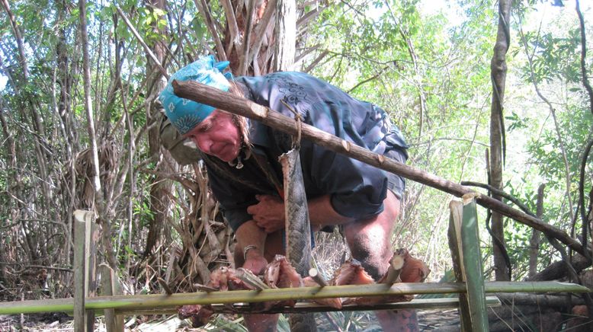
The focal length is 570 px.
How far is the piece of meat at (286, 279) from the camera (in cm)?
160.6
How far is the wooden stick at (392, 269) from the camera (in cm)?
143.0
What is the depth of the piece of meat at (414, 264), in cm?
162.9
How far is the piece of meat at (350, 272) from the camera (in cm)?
166.3
